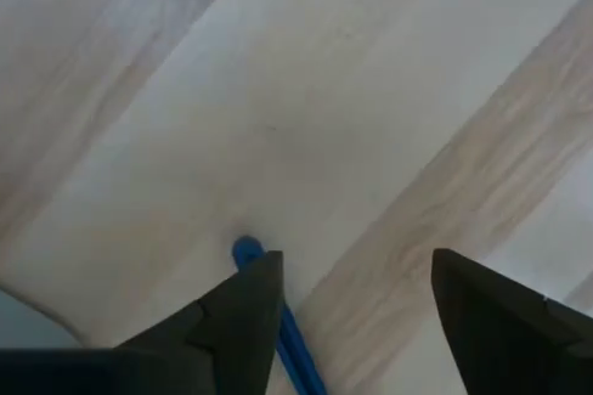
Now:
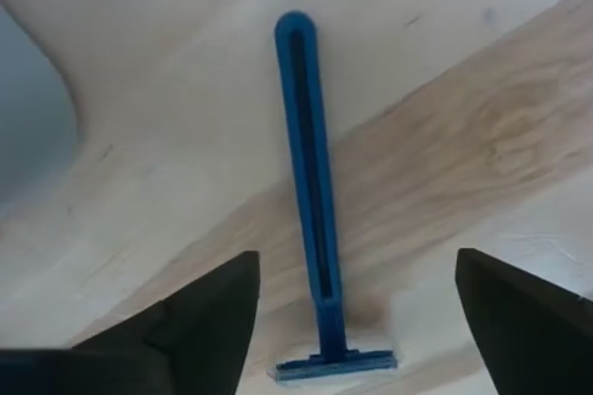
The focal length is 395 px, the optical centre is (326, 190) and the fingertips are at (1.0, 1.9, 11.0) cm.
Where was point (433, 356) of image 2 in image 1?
out of view
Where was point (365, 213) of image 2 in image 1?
[335, 351]
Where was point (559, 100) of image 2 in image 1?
[437, 233]
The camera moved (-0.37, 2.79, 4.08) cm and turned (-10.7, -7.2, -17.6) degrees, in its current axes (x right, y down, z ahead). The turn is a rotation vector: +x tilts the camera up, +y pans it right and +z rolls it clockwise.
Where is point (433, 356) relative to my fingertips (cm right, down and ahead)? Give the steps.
In image 1: out of view, so can't triangulate
Depth: about 14.9 cm
Right of the camera = (x - centre x) * depth / focal length = (433 - 326) * 14.9 / 395 = 4.0 cm
Down from the camera = (y - centre y) * depth / focal length = (356 - 190) * 14.9 / 395 = 6.3 cm
Offset = (right, down, depth) - fingertips = (4.0, 6.3, 14.9) - (1.0, 1.9, 11.0) = (3.0, 4.4, 3.9) cm
If I closed now, would that point be between the fingertips? no
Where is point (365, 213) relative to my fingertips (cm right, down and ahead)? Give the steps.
In image 1: (335, 351)
Lens distortion: small
Without the rotation = (335, 351) rotated by (10.7, 7.2, 17.6) degrees = (347, 274)
Disparity in y = 274 - 213 = 61 px
Pixels from centre = 274 - 190 = 84 px
Depth = (focal length * move down - pixels from centre * move ahead) / disparity = (395 * 2.79 - 84 * 4.08) / 61 = (1102.05 - 342.72) / 61 = 759.33 / 61 = 12.4 cm
Right of the camera = (x - centre x) * depth / focal length = (365 - 326) * 12.4 / 395 = 1.2 cm
Down from the camera = (y - centre y) * depth / focal length = (213 - 190) * 12.4 / 395 = 0.7 cm
Offset = (right, down, depth) - fingertips = (1.2, 0.7, 12.4) - (1.0, 1.9, 11.0) = (0.2, -1.2, 1.4) cm
If I closed now, would that point be between the fingertips? no
